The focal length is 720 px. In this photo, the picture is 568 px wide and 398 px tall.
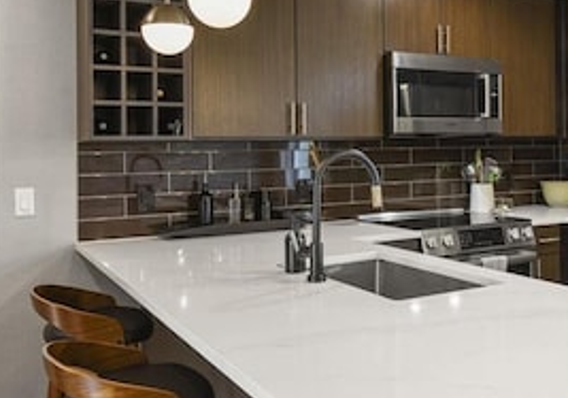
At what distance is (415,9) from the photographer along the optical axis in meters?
3.76

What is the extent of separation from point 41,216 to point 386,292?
1.56m

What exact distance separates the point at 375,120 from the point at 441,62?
1.59ft

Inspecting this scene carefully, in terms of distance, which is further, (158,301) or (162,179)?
(162,179)

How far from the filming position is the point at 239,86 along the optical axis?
11.0 ft

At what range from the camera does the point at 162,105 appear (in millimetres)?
3220

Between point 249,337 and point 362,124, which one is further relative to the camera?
point 362,124

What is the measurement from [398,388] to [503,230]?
7.94ft

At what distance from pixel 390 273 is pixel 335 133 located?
116 cm

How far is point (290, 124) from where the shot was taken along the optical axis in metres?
3.47

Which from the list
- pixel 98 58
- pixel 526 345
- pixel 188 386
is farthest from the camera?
pixel 98 58

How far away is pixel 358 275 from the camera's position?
2.66m

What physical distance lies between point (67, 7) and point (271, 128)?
102 cm

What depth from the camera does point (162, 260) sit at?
109 inches

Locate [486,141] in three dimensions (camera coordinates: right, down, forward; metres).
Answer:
(1.27, -0.36, 4.39)

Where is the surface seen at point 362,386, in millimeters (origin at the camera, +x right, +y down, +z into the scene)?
(144, 329, 1292)

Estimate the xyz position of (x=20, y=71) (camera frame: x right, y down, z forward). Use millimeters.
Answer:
(-1084, -543, 3228)

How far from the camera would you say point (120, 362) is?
2137 mm

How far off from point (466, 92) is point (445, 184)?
66 cm

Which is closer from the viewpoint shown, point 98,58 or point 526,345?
point 526,345

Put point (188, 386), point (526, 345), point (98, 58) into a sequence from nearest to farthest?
point (526, 345), point (188, 386), point (98, 58)

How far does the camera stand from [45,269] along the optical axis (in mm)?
3323

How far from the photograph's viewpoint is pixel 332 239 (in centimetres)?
315
